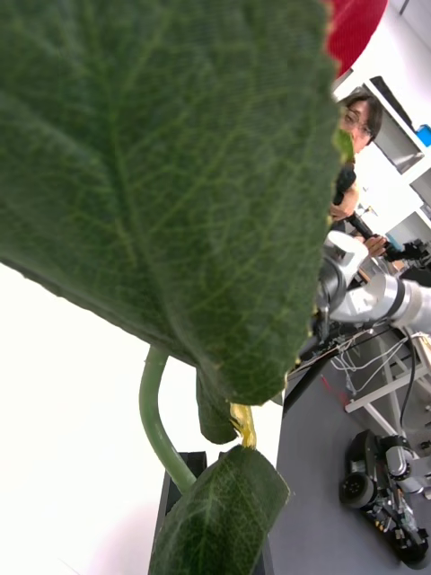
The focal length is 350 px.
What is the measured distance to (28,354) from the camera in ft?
1.46

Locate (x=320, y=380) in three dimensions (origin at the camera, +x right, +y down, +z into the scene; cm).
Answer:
(82.9, 72.3, 273.6)

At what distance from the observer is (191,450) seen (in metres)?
0.53

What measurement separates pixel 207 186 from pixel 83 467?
0.45 meters

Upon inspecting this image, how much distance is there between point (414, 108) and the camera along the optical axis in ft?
12.00

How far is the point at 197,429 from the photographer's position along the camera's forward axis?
56.1 cm

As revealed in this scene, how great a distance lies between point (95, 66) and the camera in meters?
0.04

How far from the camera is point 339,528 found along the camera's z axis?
6.038 feet

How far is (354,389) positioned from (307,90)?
336.4 centimetres

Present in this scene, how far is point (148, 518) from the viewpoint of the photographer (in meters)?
0.42

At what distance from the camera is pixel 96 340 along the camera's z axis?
0.53m

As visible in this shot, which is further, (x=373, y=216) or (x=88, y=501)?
(x=373, y=216)

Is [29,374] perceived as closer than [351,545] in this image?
Yes

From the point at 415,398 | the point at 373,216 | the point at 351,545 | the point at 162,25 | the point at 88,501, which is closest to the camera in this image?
the point at 162,25

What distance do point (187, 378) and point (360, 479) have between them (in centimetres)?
189.2

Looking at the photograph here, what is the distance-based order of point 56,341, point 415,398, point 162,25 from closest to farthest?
point 162,25 → point 56,341 → point 415,398

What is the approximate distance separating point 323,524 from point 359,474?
1.285ft

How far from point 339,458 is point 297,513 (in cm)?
67.3

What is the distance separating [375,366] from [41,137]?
159.60 inches

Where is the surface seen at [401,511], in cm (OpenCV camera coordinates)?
(107.5, 128.2, 198.9)

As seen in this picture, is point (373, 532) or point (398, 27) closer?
point (373, 532)

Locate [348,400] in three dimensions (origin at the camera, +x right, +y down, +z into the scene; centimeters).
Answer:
(110.4, 92.0, 286.2)

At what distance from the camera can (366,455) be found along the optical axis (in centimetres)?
217.2
